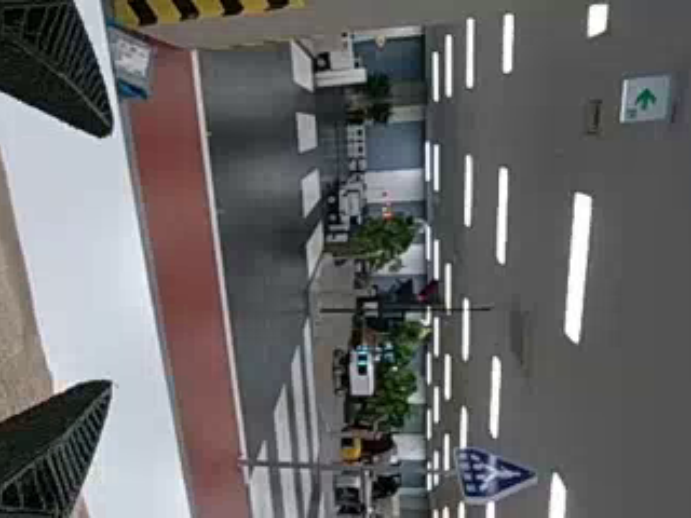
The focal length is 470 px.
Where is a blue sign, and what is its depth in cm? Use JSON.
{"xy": [495, 478], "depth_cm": 300.8}
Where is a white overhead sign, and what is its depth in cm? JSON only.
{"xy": [644, 91], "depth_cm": 251.9}
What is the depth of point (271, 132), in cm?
494.2
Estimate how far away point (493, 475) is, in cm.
302.3
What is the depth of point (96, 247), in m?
0.447
